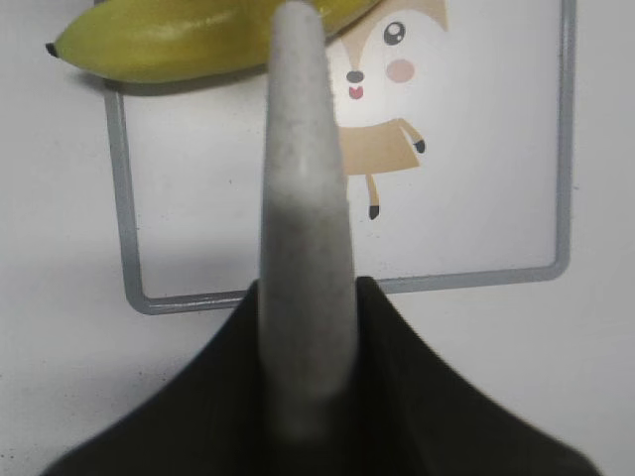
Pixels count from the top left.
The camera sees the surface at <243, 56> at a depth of 7.8 inches.
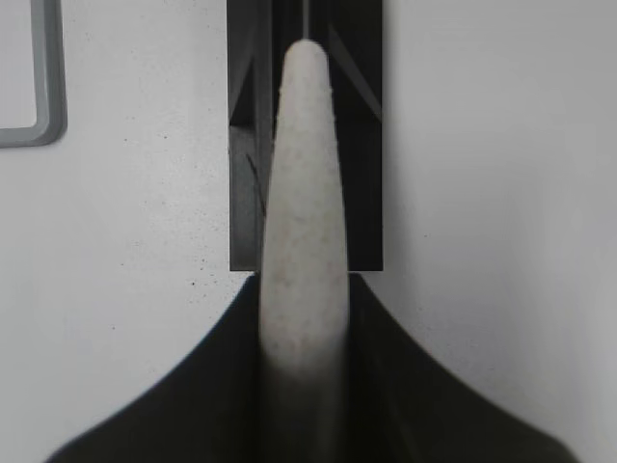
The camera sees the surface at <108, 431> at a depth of 2.4 inches.
